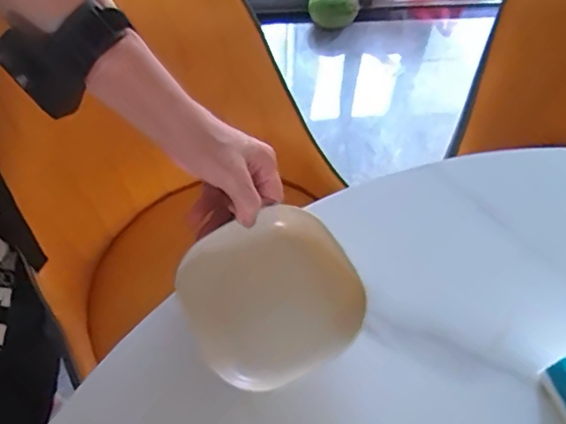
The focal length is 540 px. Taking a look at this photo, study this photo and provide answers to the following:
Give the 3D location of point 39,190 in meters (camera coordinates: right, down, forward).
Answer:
(-0.323, -0.028, 0.721)

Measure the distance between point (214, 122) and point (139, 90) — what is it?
6.5 centimetres

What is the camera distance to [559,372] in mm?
426

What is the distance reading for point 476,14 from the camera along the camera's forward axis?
188.5 cm

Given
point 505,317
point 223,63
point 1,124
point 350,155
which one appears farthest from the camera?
point 350,155

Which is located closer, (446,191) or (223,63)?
(446,191)

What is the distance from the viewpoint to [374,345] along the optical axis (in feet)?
1.591

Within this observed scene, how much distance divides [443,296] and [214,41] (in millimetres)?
457

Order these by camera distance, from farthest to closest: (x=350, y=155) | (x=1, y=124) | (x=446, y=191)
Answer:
(x=350, y=155) → (x=1, y=124) → (x=446, y=191)

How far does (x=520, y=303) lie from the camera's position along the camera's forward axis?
0.492 meters

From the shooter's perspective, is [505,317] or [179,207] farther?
[179,207]

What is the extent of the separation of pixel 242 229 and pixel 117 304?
0.622 m

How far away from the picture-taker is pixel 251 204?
1.474 feet

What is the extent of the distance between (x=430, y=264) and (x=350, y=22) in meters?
1.448

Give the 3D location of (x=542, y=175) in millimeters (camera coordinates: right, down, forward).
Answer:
(342, -48, 714)

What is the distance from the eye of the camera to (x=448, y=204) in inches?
21.94

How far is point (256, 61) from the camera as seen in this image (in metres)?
0.764

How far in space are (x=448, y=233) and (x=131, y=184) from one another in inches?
20.46

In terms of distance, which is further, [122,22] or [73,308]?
[73,308]

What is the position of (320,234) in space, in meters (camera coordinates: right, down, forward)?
(0.032, 0.020, 0.469)

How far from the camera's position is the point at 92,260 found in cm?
86.8

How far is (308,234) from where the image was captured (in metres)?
0.472

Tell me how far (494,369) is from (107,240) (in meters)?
0.630
